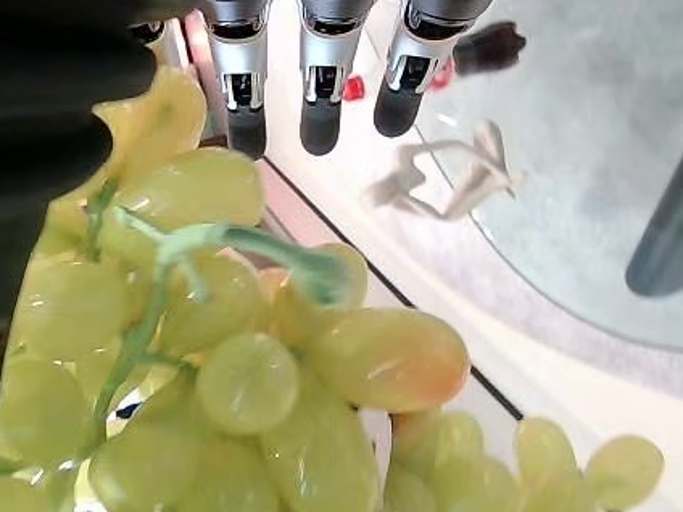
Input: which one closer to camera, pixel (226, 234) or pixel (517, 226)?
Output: pixel (226, 234)
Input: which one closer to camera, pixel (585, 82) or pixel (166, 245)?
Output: pixel (166, 245)
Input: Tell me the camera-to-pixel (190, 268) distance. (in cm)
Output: 10.0
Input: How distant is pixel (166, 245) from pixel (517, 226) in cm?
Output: 80.6
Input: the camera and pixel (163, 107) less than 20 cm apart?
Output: Yes
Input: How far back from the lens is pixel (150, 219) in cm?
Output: 9.8
